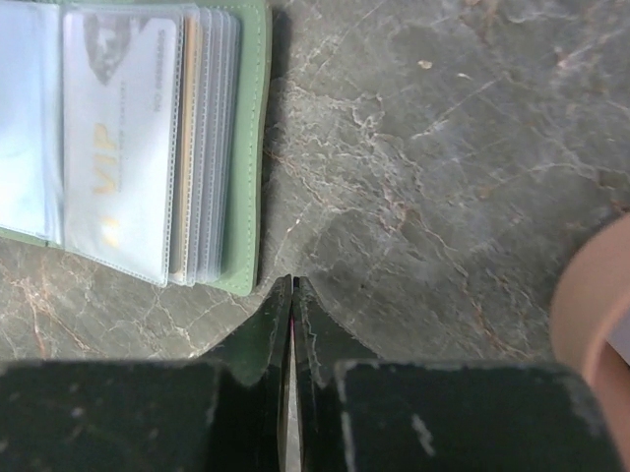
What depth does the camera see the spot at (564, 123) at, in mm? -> 128
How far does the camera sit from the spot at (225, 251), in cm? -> 16.1
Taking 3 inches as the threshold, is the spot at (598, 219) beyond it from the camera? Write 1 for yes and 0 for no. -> 1
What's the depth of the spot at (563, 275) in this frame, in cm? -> 12.8
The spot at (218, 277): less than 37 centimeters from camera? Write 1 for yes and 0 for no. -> 1
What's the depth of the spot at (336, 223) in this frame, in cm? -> 15.3
